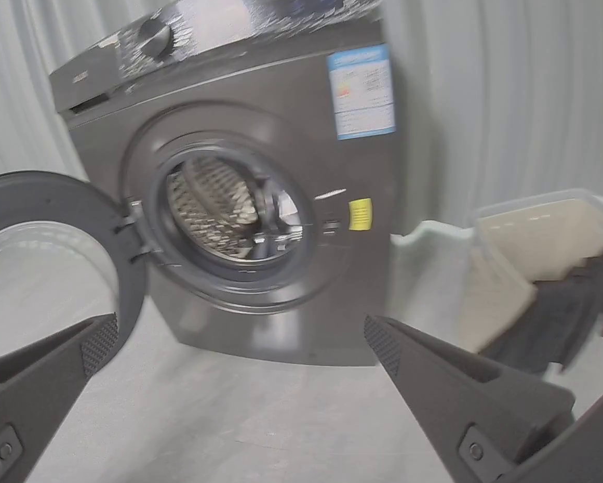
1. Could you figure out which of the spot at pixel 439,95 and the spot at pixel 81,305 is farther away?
spot at pixel 81,305
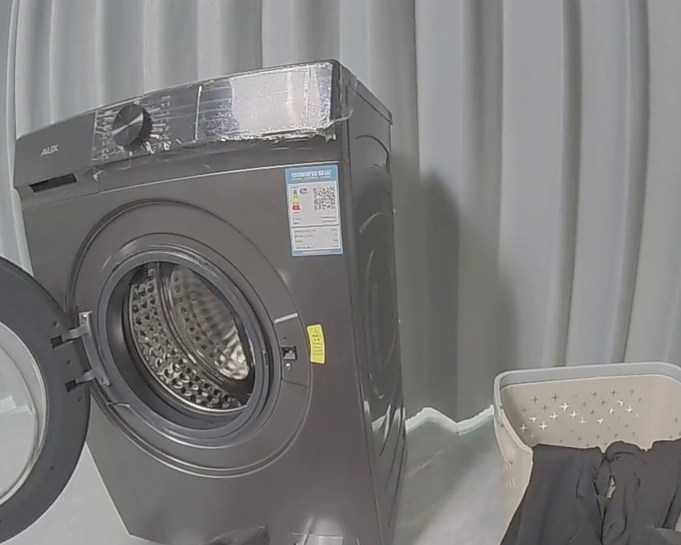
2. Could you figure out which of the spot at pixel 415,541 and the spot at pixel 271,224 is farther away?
spot at pixel 415,541
